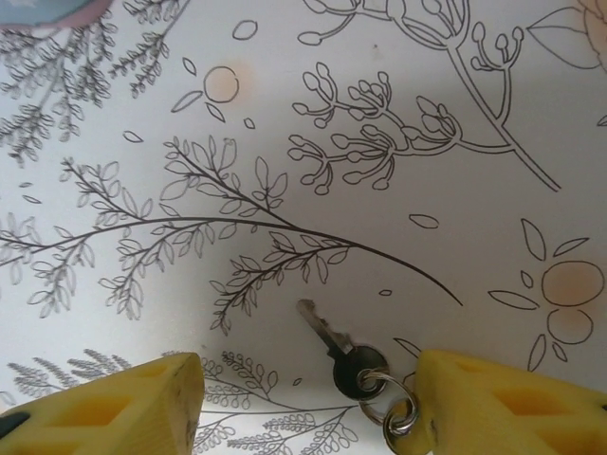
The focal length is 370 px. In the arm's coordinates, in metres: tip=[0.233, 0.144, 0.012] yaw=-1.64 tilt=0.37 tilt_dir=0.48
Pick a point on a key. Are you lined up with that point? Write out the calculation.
Key: pixel (353, 359)
Spot straight below the gripper: (313, 362)
Gap right in the picture ≈ 0.011 m
Gap up in the picture ≈ 0.002 m
Picture right, in the arm's axes = (cos(yaw), sin(yaw)) = (cos(-1.64), sin(-1.64)) = (-0.069, -0.998)
Picture up, in the arm's axes = (-sin(yaw), cos(yaw)) = (0.998, -0.069)
Move = gap right * picture right + gap up * picture up = 0.011 * (-0.069, -0.998) + 0.002 * (0.998, -0.069) = (0.001, -0.011) m
New position = tip + move = (0.233, 0.144) + (0.001, -0.011) = (0.234, 0.133) m
Distance to move = sqrt(0.001^2 + (-0.011)^2) = 0.011 m
Lined up (within 0.02 m)? 0.011 < 0.02, so yes
